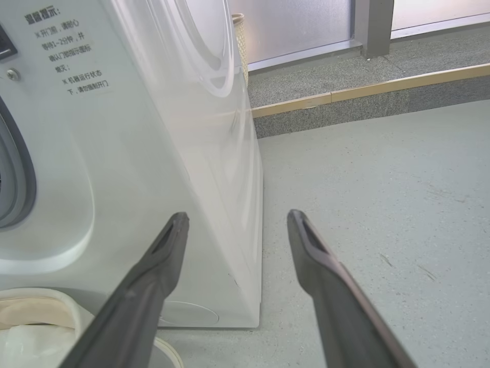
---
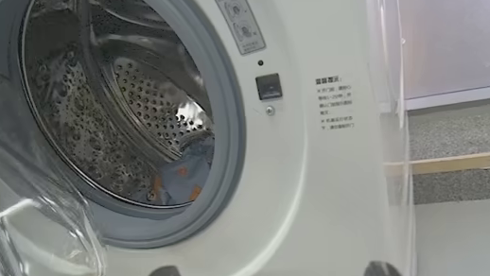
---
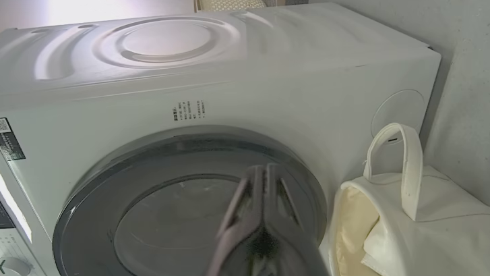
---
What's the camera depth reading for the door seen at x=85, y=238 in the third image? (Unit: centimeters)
55.7 cm or so.

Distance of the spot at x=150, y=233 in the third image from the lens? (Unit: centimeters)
63.4 cm.

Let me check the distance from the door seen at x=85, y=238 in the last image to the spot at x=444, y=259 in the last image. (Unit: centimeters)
Somewhere around 55.2 cm.

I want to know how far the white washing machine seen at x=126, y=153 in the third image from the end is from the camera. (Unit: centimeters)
Estimated at 18.8 cm.

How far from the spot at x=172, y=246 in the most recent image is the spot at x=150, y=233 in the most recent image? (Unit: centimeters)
Just about 6.7 cm.

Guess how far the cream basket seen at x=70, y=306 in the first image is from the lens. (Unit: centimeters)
Roughly 31.5 cm.

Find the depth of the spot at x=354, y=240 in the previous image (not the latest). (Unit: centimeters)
The camera is 46.7 cm from the spot at x=354, y=240 in the previous image (not the latest).

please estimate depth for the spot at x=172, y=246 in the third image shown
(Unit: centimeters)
Its depth is about 67.9 cm.

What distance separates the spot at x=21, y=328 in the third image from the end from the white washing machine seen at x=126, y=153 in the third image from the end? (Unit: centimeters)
About 44.3 cm, straight-line.

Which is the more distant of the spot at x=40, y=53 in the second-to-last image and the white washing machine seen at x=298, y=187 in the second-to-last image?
I think the spot at x=40, y=53 in the second-to-last image.

